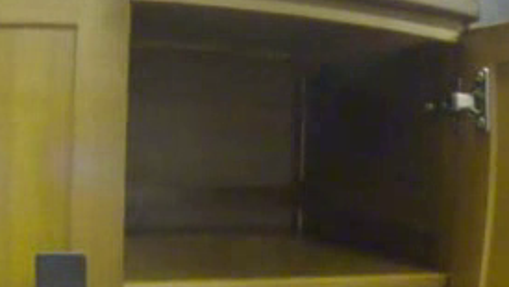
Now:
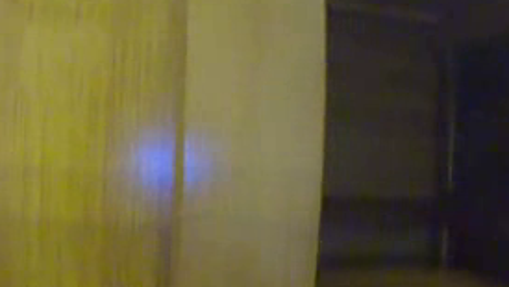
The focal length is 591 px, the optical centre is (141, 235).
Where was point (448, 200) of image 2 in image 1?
[304, 187]
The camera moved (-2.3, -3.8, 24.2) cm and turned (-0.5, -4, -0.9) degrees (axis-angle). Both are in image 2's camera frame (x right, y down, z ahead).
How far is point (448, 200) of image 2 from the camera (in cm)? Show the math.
Match in image 1: (304, 187)
Lens distortion: too large to triangulate
Estimated depth ≈ 52.4 cm
